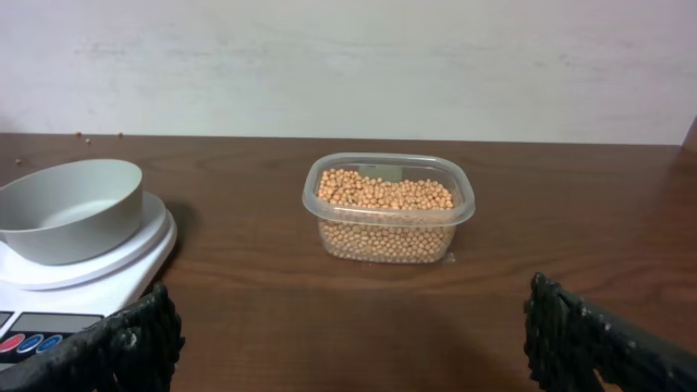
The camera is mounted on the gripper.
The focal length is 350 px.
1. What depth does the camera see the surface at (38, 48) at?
0.554 metres
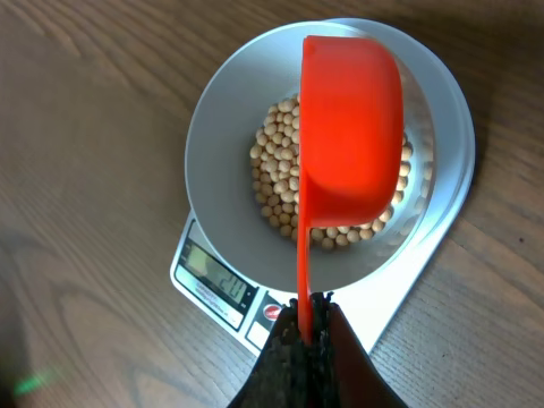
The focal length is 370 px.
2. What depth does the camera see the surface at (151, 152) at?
0.315 metres
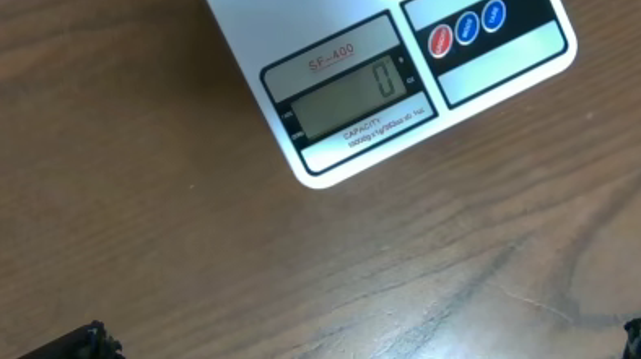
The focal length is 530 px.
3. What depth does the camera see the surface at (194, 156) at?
0.267 metres
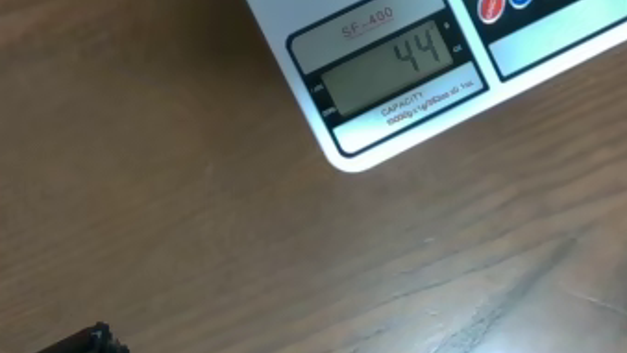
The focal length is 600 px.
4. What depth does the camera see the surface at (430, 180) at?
0.259 metres
